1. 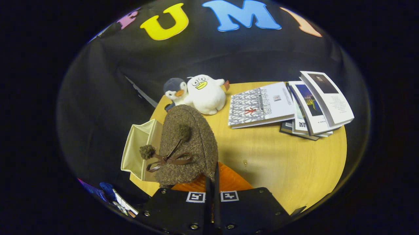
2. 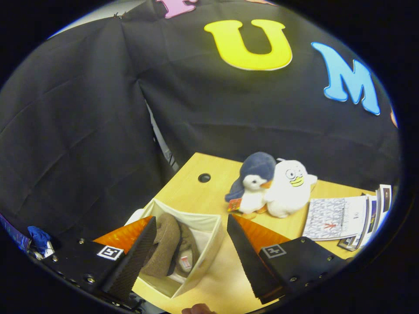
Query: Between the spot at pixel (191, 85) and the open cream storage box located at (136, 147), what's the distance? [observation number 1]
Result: Approx. 425 millimetres
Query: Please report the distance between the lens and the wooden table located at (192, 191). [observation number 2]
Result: Approx. 581 millimetres
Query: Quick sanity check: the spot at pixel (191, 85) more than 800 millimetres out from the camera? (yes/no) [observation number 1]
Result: No
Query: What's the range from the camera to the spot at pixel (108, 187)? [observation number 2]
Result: Approx. 693 millimetres
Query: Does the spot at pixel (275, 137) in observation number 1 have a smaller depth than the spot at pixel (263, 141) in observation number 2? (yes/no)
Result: Yes
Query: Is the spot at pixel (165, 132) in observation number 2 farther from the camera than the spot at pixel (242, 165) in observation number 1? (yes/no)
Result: Yes
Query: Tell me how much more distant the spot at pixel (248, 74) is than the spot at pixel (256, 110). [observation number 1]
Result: Approx. 231 millimetres
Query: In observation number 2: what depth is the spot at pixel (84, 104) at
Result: Approx. 463 millimetres
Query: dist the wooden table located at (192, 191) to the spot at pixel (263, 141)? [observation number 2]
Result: Approx. 412 millimetres
